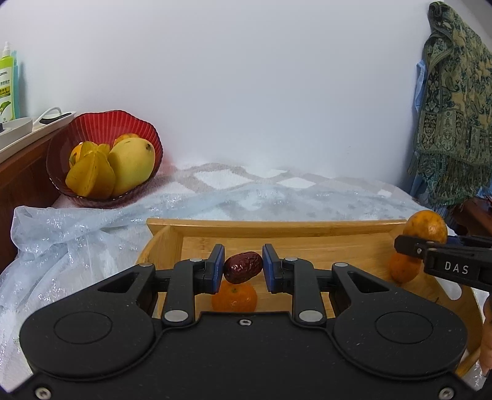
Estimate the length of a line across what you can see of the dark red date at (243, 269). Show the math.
Real span ~ 1.8 cm
Edge pixels: (238, 253), (247, 281)
Span in the image = sqrt((247 - 238)**2 + (281 - 253)**2) = 29 px
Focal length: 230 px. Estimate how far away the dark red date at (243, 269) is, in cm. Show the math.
Distance = focal length * real span / span in the image = 230 * 1.8 / 29 = 14.3 cm
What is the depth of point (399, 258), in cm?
20.7
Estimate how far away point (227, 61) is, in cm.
43.2
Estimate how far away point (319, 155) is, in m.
0.574
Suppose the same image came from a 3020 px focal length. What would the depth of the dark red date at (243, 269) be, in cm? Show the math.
Distance = focal length * real span / span in the image = 3020 * 1.8 / 29 = 187.4 cm
